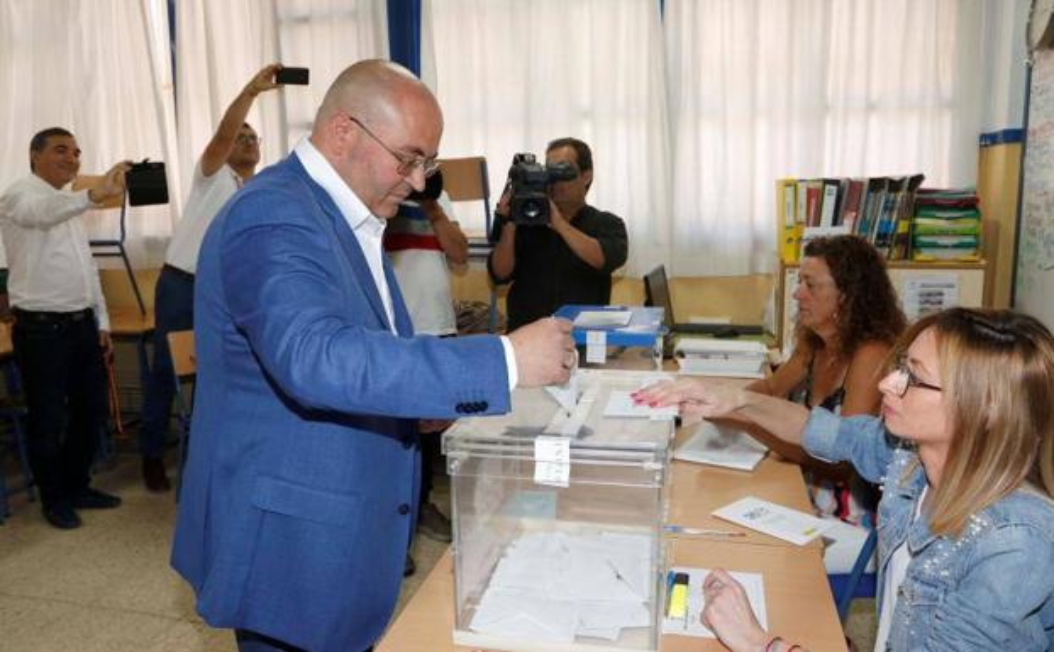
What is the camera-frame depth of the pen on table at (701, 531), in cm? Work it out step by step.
Edges: (665, 529), (746, 536)
True span across the view ≈ 16.6 cm
Span in the image = √((746 − 665)² + (536 − 529)²) = 81 px
Focal length ≈ 820 px
Depth = focal length × true span ÷ span in the image = 820 × 16.6 ÷ 81 = 168.0 cm
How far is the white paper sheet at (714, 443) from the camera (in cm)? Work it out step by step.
Edges: (683, 442), (765, 456)
True span across the view ≈ 22.4 cm
Span in the image = √((765 − 683)² + (456 − 442)²) = 83 px
Depth = focal length × true span ÷ span in the image = 820 × 22.4 ÷ 83 = 221.3 cm
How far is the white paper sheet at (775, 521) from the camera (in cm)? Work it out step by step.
Edges: (725, 505), (821, 536)
True span across the view ≈ 21.3 cm
Span in the image = √((821 − 725)² + (536 − 505)²) = 101 px
Depth = focal length × true span ÷ span in the image = 820 × 21.3 ÷ 101 = 172.9 cm
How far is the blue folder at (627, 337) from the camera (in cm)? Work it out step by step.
Edges: (554, 314), (663, 316)
True span across the view ≈ 32.4 cm
Span in the image = √((663 − 554)² + (316 − 314)²) = 109 px
Depth = focal length × true span ÷ span in the image = 820 × 32.4 ÷ 109 = 243.7 cm
